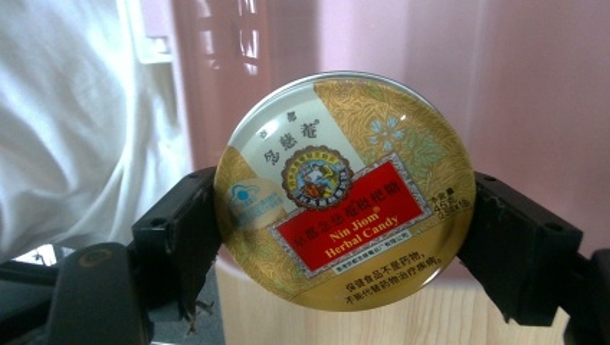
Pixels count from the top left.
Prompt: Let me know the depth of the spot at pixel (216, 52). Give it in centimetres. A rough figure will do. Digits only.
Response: 22

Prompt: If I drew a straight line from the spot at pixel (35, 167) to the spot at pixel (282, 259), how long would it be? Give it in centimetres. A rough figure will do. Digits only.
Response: 29

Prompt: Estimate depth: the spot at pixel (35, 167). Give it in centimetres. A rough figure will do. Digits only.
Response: 26

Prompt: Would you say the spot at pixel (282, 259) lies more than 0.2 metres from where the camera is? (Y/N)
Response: N.

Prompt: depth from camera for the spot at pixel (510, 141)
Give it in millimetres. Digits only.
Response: 226

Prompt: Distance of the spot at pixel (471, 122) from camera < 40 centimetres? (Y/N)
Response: Y.

